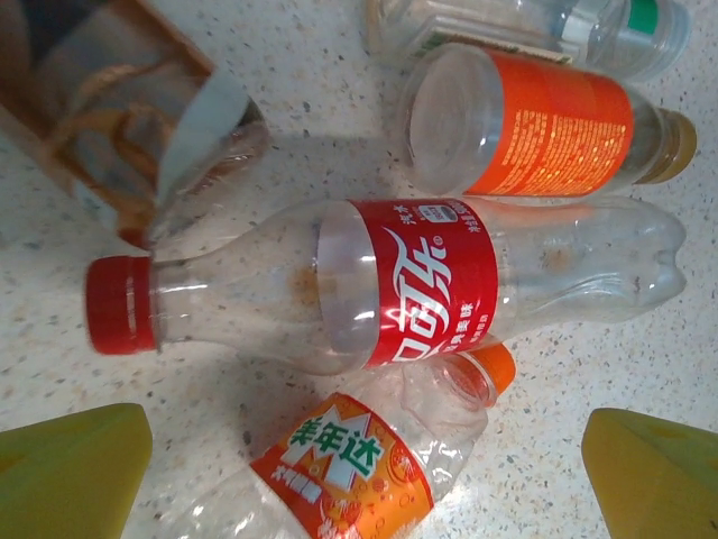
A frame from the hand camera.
Looking at this photo, what's the depth of the spot at pixel column 201, row 244?
Options: 172 millimeters | 316 millimeters
172 millimeters

What distance is the spot at pixel column 338, row 368 from the camera at?
Options: 85 millimeters | 145 millimeters
145 millimeters

Please give distance of the spot at pixel column 616, row 420 from the spot at pixel column 660, row 206.
Options: 894 millimeters | 252 millimeters | 1686 millimeters | 474 millimeters
252 millimeters

How far back from the lens is the spot at pixel column 561, row 289?
Options: 172 millimeters | 105 millimeters
172 millimeters

depth from camera for the spot at pixel column 660, row 206
Options: 101 millimeters | 61 millimeters | 167 millimeters | 277 millimeters
277 millimeters

What's the straight distance from the spot at pixel column 201, row 244 over to the spot at pixel column 209, row 112?
Options: 39 millimeters | 69 millimeters | 22 millimeters
69 millimeters

Given 50 millimeters, is the spot at pixel column 109, row 45 nearer the camera than that?
Options: No | Yes
No

